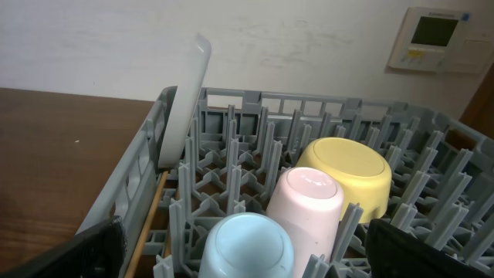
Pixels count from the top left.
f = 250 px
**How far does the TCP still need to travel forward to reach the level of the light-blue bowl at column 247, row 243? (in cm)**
Approximately 4.6cm.

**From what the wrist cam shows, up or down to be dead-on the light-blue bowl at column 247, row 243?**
Down.

